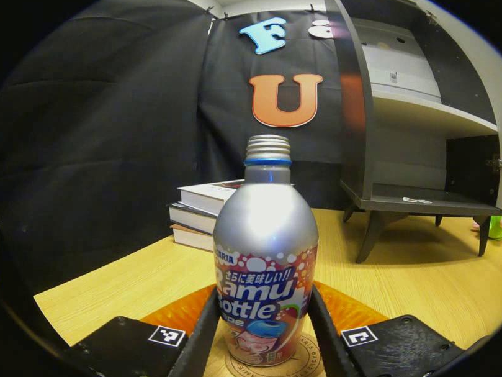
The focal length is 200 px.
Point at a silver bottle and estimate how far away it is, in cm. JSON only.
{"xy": [265, 252], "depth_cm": 8.6}
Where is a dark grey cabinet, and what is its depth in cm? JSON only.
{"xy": [358, 97], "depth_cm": 27.0}
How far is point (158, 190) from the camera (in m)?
0.712
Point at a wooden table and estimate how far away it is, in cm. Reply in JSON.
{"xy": [420, 271], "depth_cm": 25.8}
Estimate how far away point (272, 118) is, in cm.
73.8
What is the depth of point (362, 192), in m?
0.278
